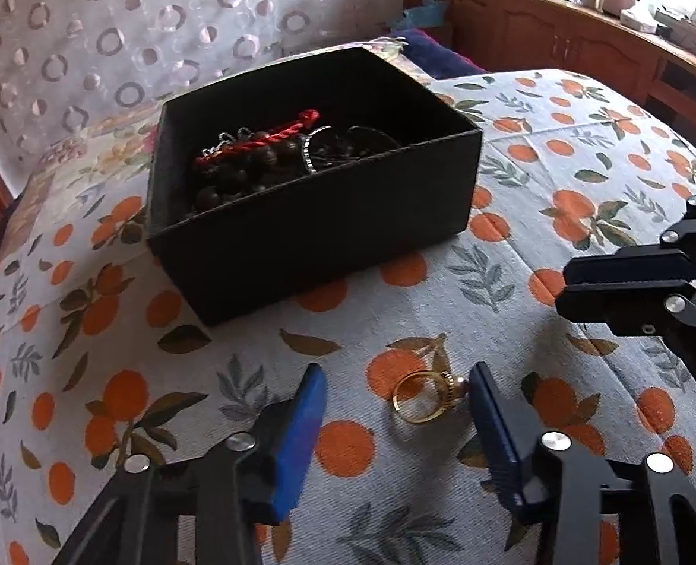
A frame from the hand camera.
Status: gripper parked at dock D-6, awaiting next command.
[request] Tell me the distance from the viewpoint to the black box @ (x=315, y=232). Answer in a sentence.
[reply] The black box @ (x=315, y=232) sits 131 millimeters from the camera.
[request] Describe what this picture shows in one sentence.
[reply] A gripper's black jaws are around a gold-coloured ring on a cloth printed with orange fruit and leaves, with an open black box of jewellery behind it.
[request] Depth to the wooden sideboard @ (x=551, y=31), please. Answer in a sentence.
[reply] Looking through the camera, the wooden sideboard @ (x=551, y=31) is about 1003 millimeters away.
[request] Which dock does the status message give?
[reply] Dock D-6
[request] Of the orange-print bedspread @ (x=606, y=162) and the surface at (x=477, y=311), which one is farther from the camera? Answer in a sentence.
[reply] For the surface at (x=477, y=311) versus the orange-print bedspread @ (x=606, y=162), the deeper object is the orange-print bedspread @ (x=606, y=162).
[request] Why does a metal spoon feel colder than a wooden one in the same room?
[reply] Metal conducts heat away from your hand faster than wood does.
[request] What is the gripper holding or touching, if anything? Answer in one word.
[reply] Ring
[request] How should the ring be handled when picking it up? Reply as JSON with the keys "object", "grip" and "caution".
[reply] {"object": "ring", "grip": "close the jaws gently on the band", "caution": "avoid squeezing hard, as the thin band could bend"}
